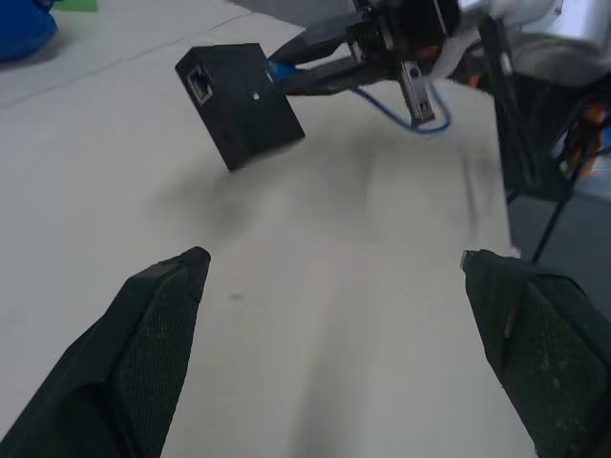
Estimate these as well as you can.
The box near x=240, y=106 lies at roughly 190 millimeters from the camera.
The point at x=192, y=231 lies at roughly 218 millimeters from the camera.
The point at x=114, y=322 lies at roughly 65 millimeters from the camera.
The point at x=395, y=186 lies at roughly 314 millimeters from the camera.
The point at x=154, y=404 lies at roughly 68 millimeters from the camera.
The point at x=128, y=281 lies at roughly 77 millimeters from the camera.
